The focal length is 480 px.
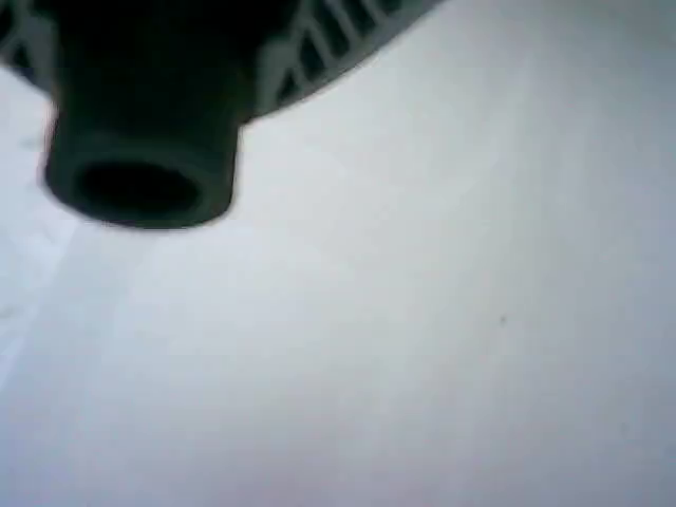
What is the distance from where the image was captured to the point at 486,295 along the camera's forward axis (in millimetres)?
236

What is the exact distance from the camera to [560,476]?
0.826ft

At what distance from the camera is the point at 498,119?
0.226 metres

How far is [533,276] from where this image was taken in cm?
23.7

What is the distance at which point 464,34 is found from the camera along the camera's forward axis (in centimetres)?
21.9

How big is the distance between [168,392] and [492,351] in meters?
0.160

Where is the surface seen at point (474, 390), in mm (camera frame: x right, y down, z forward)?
(72, 73, 242)

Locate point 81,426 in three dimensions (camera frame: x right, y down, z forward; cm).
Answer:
(-12.0, 8.6, 23.1)

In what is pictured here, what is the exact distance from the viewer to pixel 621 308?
24.2 centimetres

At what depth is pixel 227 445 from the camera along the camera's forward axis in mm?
237

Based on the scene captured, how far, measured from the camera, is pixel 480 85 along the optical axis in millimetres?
223

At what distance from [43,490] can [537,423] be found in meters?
0.248

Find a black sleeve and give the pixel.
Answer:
[142,137]

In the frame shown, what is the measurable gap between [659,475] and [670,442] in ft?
0.065

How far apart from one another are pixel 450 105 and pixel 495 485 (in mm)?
194
